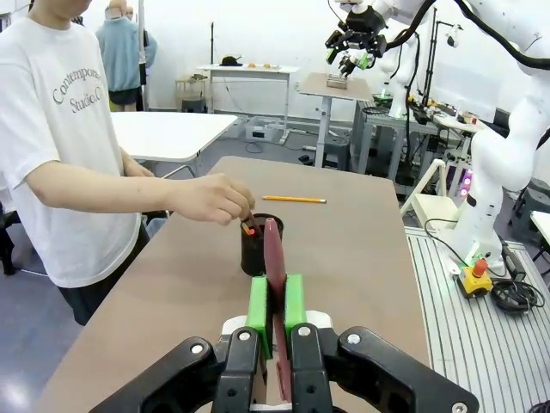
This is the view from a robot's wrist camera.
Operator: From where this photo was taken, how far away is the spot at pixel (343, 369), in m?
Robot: About 0.097 meters.
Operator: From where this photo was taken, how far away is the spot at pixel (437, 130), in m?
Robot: About 2.288 meters.
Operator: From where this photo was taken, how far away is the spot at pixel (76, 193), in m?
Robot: About 0.446 meters.
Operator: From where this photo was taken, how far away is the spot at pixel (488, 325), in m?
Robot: About 0.664 meters.
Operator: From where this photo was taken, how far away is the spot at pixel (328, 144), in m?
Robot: About 2.671 meters.
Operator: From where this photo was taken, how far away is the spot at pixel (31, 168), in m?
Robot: About 0.410 meters.
